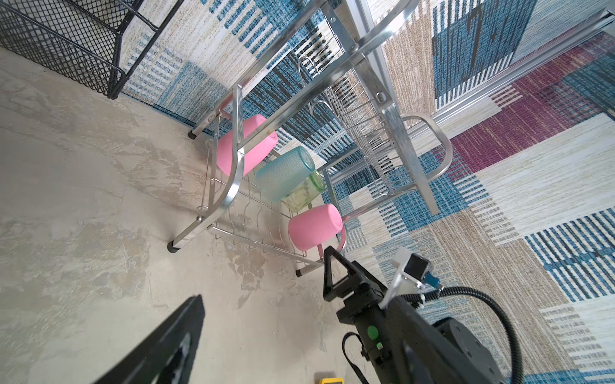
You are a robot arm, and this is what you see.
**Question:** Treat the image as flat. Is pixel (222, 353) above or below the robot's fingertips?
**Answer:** Below.

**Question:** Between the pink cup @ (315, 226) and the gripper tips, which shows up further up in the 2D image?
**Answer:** The pink cup @ (315, 226).

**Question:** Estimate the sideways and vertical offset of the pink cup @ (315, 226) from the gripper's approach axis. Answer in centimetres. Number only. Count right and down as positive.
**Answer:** [4.6, 18.6]

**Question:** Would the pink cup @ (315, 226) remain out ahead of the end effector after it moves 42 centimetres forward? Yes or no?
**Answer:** No.

